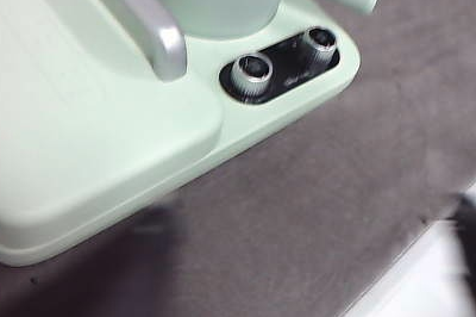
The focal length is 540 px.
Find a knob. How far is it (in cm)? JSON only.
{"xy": [251, 69], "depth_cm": 45.5}
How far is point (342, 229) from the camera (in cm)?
46.4
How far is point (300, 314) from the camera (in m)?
0.405
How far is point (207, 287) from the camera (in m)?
0.395
